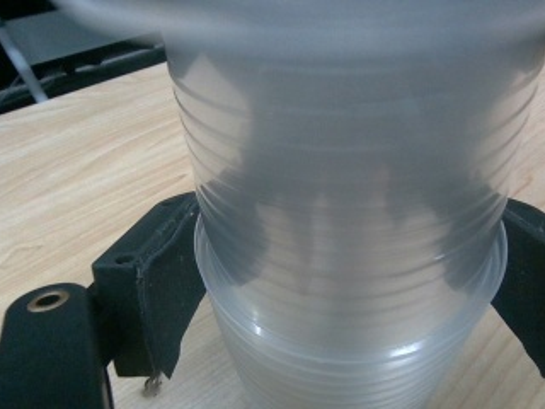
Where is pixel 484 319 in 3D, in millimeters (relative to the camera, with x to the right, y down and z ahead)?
(96, 52, 158)

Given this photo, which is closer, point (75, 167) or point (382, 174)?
point (382, 174)

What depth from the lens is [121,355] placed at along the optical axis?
0.075m

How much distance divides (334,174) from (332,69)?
0.058 ft

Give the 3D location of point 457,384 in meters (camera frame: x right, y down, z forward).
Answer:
(0.074, 0.072, 0.140)

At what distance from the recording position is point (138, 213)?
9.22 inches

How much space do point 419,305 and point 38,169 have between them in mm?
286

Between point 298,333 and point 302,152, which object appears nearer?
point 302,152

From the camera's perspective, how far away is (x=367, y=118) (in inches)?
2.37

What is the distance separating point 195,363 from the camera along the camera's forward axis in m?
0.161

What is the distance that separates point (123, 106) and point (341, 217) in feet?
1.043

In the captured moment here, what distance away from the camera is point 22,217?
9.58 inches

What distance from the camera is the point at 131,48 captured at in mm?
1943

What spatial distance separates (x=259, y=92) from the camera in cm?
6.3

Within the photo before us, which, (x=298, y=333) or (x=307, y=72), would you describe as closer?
(x=307, y=72)

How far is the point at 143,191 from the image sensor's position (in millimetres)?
249

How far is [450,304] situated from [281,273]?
4.3 cm
